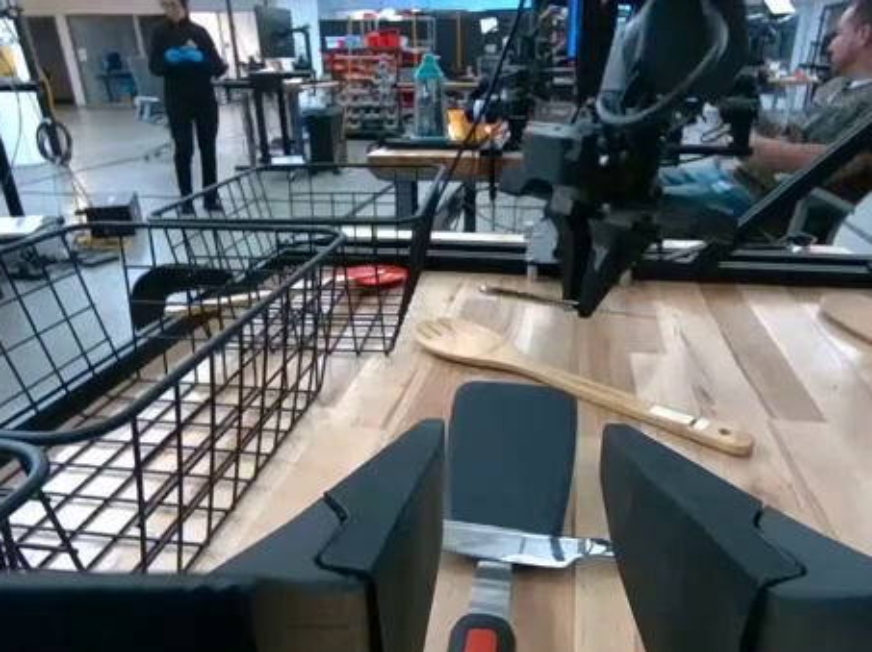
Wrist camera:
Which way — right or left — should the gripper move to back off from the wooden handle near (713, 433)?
Left.
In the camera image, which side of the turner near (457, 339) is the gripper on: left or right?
Right.
